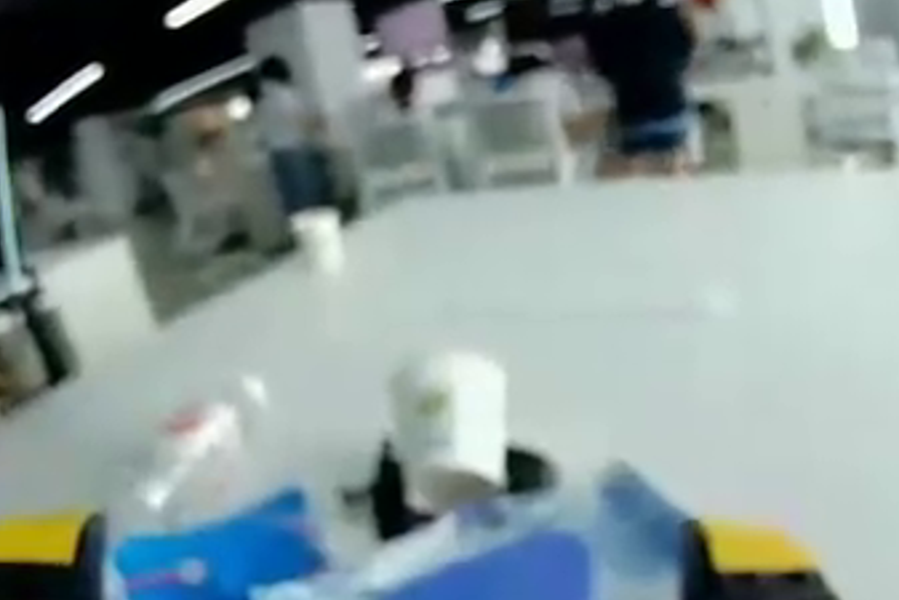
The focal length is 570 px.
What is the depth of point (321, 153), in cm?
384.8
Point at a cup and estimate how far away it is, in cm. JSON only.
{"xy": [449, 396], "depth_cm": 32.8}
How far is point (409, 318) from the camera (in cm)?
63.9
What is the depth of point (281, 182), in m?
3.83
